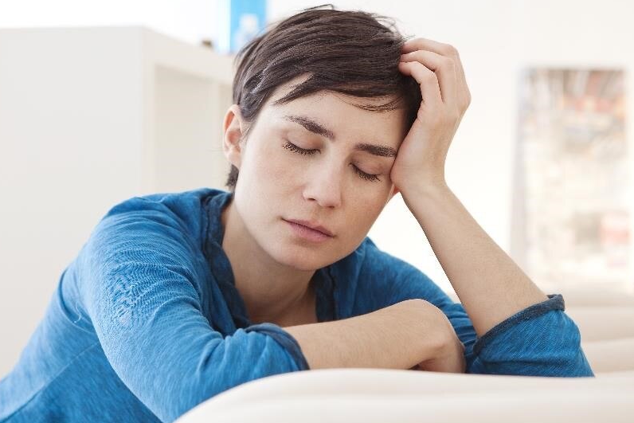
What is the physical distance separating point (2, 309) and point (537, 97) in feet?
10.9

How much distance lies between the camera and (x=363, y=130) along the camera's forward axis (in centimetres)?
108

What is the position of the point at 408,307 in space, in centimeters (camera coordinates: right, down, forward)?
(11, 12, 98)

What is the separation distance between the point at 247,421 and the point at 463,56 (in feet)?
13.9

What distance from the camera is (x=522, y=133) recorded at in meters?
4.47

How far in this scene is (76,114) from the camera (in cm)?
192

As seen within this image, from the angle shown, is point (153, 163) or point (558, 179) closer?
point (153, 163)

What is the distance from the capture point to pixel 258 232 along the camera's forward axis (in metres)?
1.12

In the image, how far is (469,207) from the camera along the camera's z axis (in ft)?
14.8

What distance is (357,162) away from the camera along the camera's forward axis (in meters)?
1.11

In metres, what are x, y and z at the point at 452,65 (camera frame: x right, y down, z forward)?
(0.21, -0.23, 1.21)

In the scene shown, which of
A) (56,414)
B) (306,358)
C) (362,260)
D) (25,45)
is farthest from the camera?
(25,45)

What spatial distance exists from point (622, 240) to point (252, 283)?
3616 mm

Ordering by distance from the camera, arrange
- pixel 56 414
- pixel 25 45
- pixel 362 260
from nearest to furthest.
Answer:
pixel 56 414
pixel 362 260
pixel 25 45

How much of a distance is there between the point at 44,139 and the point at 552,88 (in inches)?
128

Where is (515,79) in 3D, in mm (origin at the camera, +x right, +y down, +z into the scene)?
(1143, -760, 4475)

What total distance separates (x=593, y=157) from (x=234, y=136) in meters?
3.59

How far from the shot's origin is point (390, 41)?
3.89 ft

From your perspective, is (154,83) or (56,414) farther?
(154,83)

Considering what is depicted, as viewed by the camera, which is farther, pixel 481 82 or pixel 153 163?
pixel 481 82

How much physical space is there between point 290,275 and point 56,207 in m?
0.92

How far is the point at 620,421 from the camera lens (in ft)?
1.67

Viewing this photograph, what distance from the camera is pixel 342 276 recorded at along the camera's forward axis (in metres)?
1.35
